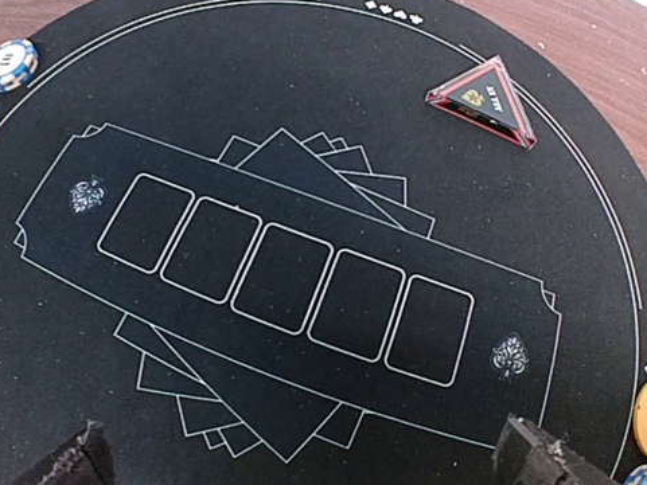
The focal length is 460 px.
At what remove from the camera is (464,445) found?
0.181 metres

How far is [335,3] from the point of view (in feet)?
0.926

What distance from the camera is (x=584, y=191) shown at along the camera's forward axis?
0.242m

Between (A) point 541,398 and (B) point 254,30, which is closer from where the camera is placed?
(A) point 541,398

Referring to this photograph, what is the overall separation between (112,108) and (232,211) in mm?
98

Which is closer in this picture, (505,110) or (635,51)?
(505,110)

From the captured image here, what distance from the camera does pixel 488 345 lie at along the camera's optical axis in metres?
0.200

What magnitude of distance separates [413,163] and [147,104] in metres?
0.150

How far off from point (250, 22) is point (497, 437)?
0.273 m

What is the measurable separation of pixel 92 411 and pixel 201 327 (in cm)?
6.2

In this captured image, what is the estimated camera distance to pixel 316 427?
0.179 meters

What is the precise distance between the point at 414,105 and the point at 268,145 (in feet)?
0.292

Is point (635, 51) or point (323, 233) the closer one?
point (323, 233)

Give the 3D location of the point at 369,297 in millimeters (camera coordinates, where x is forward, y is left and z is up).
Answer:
(204, -21, -25)

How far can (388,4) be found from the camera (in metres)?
0.287

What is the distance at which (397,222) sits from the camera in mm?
220

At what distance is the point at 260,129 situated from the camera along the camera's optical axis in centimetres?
23.3

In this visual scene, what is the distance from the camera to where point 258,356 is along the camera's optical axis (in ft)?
0.617

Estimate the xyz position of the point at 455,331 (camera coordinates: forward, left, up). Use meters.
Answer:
(0.201, -0.060, -0.041)

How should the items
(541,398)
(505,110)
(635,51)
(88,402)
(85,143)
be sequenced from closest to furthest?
1. (88,402)
2. (541,398)
3. (85,143)
4. (505,110)
5. (635,51)

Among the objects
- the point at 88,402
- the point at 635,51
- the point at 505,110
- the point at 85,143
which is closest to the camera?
the point at 88,402

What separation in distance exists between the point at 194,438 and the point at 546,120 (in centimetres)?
26.6

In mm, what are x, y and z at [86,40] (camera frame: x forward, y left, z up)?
(248, 153, 130)
